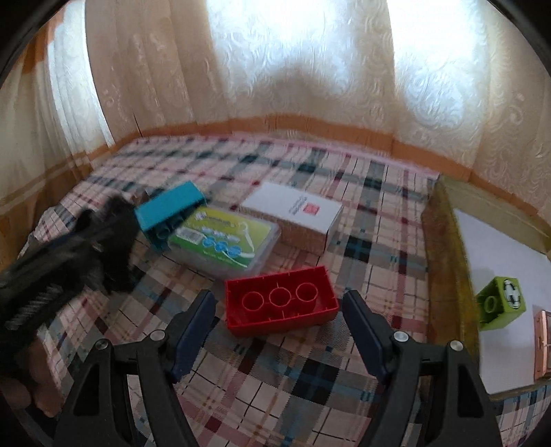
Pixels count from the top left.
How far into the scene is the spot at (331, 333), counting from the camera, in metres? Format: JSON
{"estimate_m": 0.12}
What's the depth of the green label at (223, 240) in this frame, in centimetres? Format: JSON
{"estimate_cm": 15}
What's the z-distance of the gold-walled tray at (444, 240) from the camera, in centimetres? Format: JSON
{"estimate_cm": 12}
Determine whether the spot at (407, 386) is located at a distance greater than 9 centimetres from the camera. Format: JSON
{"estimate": false}
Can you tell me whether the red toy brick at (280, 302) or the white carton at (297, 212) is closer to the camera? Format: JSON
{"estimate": "red toy brick"}
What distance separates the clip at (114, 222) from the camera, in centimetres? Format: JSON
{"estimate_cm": 11}
